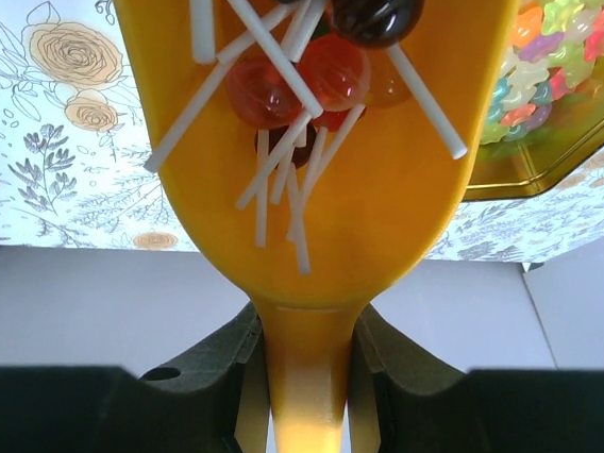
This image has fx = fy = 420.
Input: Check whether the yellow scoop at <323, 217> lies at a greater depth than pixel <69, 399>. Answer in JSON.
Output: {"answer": true}
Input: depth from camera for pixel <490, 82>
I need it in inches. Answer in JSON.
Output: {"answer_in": 2.8}
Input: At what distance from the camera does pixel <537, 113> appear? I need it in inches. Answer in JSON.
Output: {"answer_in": 10.2}
